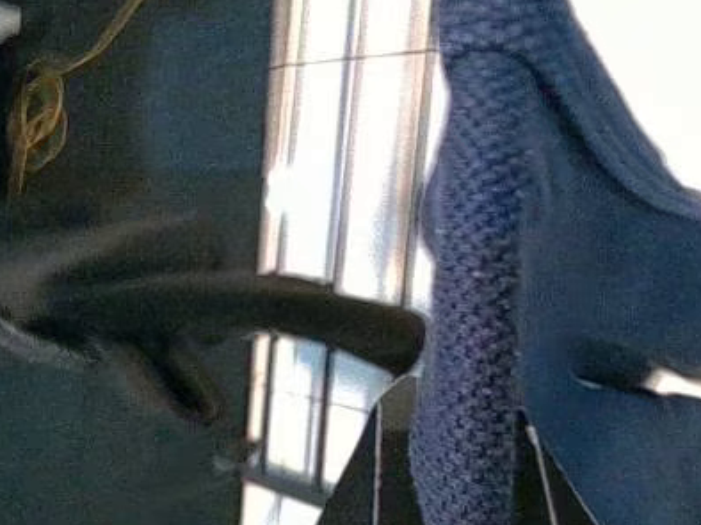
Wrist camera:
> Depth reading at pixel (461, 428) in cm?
6.4 centimetres.
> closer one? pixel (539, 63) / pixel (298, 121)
Pixel (539, 63).
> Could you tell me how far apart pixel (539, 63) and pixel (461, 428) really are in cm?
3.6 centimetres.
